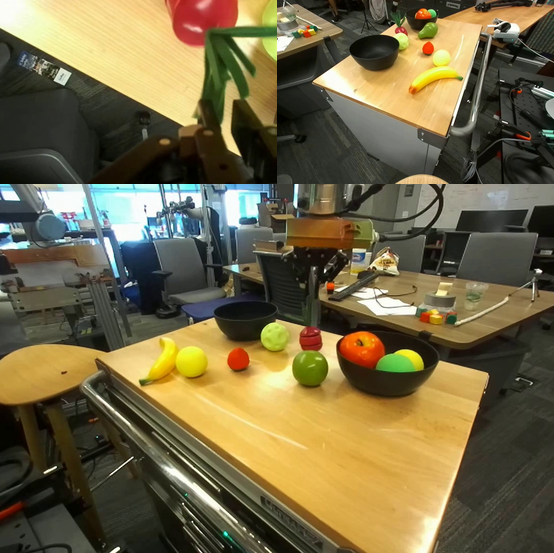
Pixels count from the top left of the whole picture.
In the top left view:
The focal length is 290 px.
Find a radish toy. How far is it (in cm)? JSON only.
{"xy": [204, 12], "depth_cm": 18.9}
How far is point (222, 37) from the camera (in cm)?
16.6
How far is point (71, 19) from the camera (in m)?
0.241
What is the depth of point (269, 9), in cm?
22.9
